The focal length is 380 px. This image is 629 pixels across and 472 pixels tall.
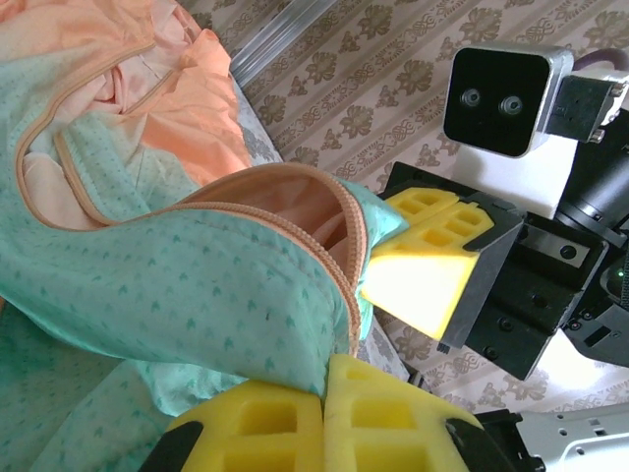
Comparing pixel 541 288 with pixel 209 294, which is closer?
pixel 209 294

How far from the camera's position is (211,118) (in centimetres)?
51.0

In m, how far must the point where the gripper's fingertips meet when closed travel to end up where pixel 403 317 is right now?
0.04

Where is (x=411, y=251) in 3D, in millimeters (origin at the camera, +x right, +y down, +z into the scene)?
(30, 5, 122)

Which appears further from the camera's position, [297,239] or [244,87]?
[244,87]

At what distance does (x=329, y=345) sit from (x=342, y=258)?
0.114ft

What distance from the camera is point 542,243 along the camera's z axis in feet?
0.53

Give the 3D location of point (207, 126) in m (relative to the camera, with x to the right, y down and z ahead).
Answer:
(-0.141, -0.141, 0.490)

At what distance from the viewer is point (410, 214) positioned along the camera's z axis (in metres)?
0.15

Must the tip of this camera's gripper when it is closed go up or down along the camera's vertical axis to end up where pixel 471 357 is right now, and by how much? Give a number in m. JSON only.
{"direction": "down", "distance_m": 0.181}

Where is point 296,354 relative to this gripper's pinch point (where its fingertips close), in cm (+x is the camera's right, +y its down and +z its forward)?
(-0.6, -1.1, -1.7)

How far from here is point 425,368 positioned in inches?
28.06

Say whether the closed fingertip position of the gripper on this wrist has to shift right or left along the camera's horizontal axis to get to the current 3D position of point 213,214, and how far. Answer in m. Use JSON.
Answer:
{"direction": "left", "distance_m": 0.030}

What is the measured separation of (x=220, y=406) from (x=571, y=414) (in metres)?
0.41

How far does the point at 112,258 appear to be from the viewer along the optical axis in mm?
113

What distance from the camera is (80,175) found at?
0.26m

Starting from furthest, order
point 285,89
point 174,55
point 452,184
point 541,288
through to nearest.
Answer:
1. point 285,89
2. point 174,55
3. point 452,184
4. point 541,288

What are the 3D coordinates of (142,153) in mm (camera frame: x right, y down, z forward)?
(-139, -65, 301)

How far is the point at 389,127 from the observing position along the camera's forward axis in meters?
0.72

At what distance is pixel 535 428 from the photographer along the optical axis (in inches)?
14.18

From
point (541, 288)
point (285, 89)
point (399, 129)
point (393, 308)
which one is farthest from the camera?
point (285, 89)

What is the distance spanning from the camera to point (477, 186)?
18.3cm

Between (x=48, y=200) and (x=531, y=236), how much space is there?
0.27 m

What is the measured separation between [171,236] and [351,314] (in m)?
0.05

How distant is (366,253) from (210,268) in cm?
4.6

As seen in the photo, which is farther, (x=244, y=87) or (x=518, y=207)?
(x=244, y=87)

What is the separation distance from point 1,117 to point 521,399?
0.77m
